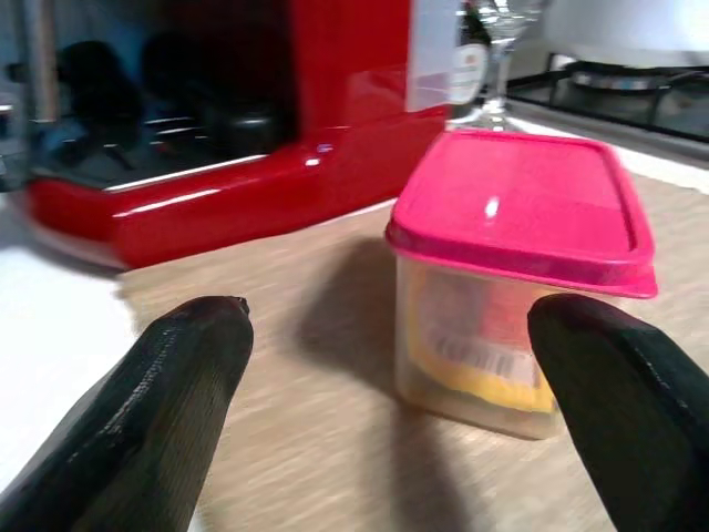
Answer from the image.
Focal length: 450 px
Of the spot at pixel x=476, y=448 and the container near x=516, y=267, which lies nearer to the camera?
The container near x=516, y=267 is closer to the camera.
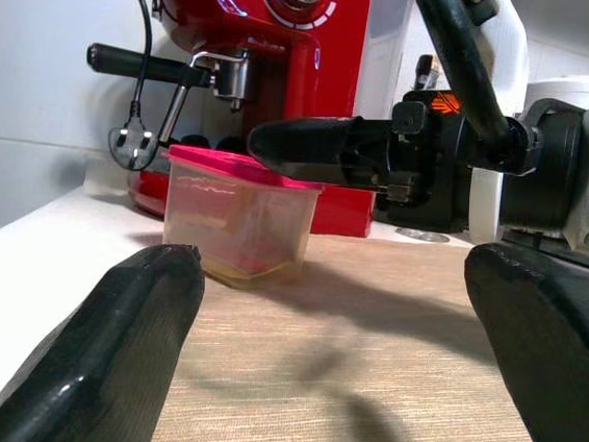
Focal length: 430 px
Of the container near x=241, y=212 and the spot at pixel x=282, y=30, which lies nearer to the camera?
The container near x=241, y=212 is closer to the camera.
